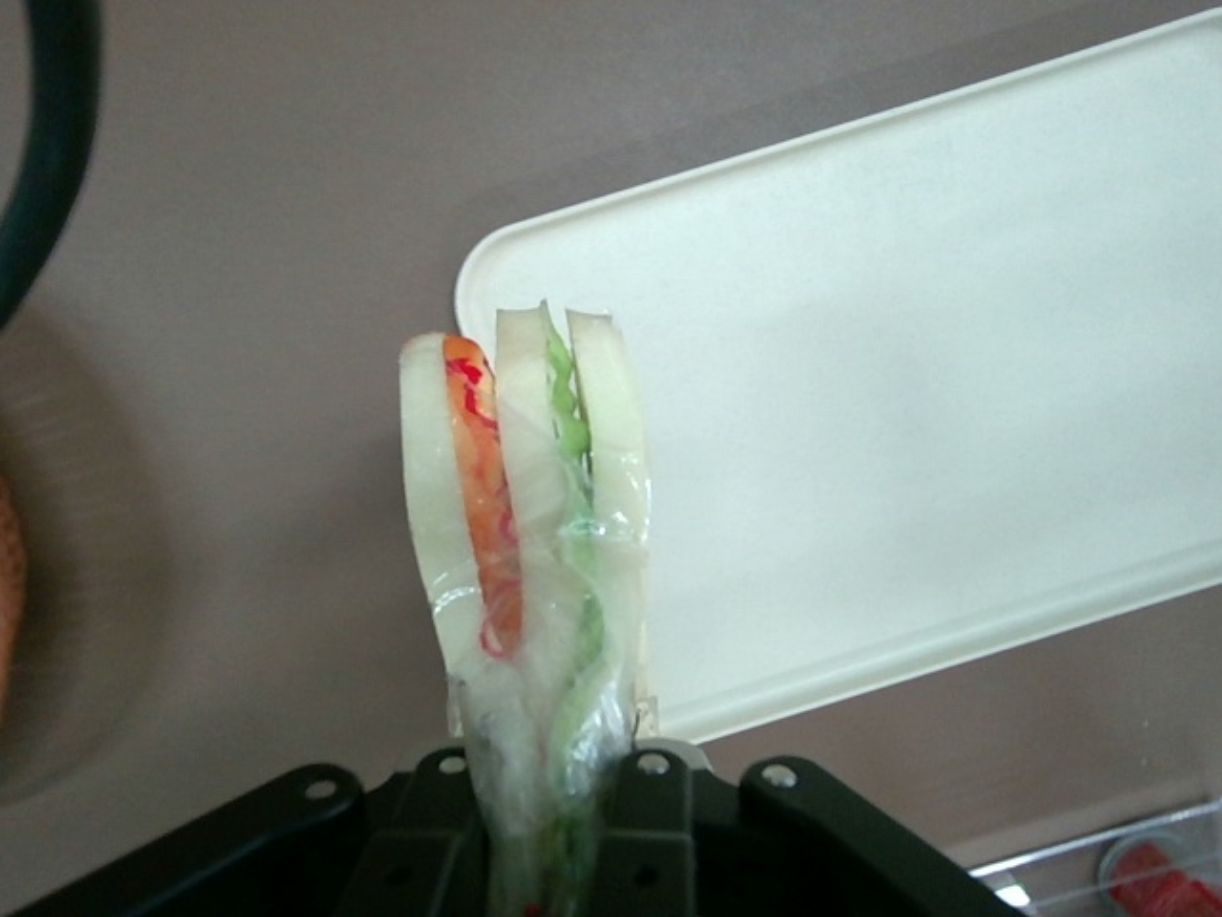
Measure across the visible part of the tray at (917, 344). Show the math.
Physical span ~ 26.9 cm
Edges: (828, 130), (989, 652)
Span in the image = sqrt((989 - 828)**2 + (652 - 130)**2) = 546 px
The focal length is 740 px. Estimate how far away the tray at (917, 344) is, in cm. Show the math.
Distance = focal length * physical span / span in the image = 740 * 26.9 / 546 = 36.5 cm
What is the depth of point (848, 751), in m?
0.394
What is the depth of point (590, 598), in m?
0.136
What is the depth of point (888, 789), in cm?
40.2
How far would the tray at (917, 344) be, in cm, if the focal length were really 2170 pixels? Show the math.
Distance = focal length * physical span / span in the image = 2170 * 26.9 / 546 = 106.9 cm
